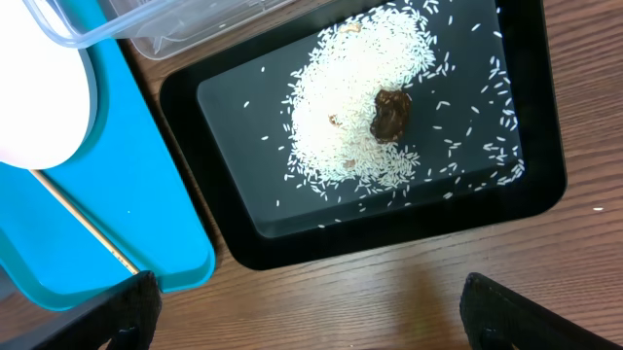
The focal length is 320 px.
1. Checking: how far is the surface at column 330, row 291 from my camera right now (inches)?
13
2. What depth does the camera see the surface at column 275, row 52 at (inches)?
10
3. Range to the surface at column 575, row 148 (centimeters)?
24
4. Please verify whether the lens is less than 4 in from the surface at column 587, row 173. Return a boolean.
False
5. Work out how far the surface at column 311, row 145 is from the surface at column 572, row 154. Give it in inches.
8
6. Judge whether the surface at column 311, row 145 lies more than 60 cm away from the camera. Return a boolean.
False
